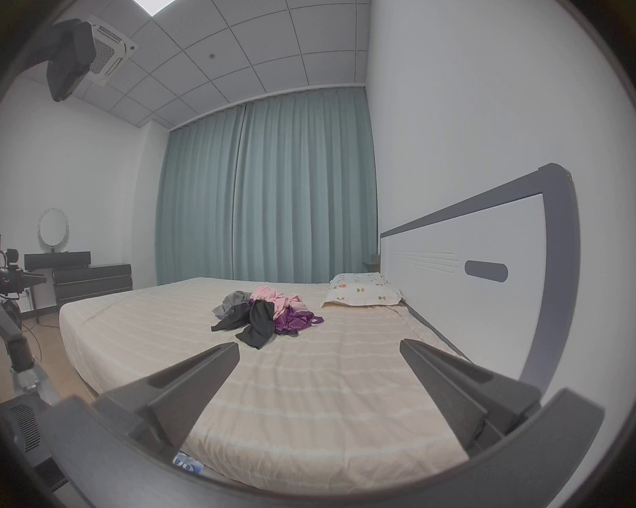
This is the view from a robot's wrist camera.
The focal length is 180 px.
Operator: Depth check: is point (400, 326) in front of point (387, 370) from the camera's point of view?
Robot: No
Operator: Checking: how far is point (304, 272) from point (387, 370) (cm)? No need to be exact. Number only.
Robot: 160
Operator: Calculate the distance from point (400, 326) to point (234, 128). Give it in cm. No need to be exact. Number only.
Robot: 292
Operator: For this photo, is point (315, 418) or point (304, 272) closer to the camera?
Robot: point (315, 418)
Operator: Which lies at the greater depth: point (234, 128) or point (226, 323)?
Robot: point (234, 128)
